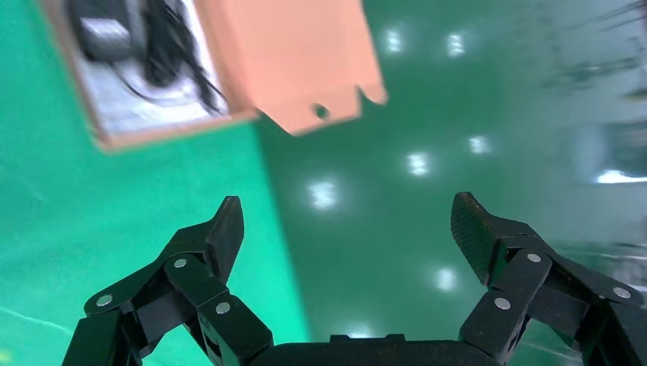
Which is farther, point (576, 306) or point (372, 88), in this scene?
point (372, 88)

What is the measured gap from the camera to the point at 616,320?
0.079 meters

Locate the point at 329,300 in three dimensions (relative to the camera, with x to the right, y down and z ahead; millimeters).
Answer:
(7, 185, 541)

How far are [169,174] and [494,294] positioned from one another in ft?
1.343

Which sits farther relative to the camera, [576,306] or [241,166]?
[241,166]

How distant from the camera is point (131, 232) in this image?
38.4cm

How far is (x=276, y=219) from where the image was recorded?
0.497m

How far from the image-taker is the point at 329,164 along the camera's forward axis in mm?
545

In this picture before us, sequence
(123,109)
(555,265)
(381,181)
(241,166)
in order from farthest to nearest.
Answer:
1. (381,181)
2. (241,166)
3. (123,109)
4. (555,265)

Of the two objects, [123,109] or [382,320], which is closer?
[123,109]

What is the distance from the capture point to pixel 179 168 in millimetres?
422

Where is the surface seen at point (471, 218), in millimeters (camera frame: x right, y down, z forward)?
(57, 13, 131)

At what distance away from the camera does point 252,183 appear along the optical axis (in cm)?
48.0

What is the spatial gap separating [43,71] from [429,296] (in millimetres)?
678

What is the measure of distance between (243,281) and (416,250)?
0.339 metres

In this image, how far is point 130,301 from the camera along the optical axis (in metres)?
0.087

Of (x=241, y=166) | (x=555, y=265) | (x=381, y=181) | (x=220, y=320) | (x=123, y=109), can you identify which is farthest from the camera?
(x=381, y=181)

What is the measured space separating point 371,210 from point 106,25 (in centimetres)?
45.0

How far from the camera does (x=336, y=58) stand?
507mm

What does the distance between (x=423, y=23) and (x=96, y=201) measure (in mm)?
598

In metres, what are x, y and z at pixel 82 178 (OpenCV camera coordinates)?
(-0.267, -0.009, 0.361)

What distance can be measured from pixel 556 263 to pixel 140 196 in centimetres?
41.2

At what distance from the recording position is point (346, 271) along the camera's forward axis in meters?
0.563
